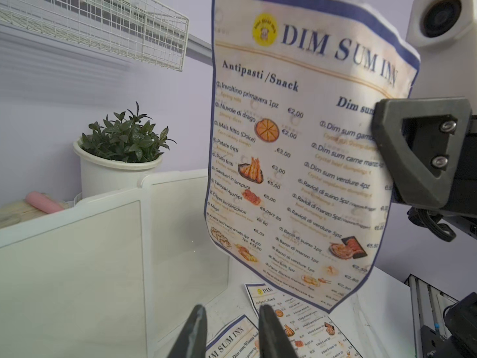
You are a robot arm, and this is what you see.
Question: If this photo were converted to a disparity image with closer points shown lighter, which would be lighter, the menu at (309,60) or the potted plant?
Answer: the menu

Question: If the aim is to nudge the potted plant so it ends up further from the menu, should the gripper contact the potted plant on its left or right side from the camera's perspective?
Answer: right

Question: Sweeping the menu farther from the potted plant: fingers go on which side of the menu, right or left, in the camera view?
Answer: left

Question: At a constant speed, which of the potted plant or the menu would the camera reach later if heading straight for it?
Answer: the potted plant

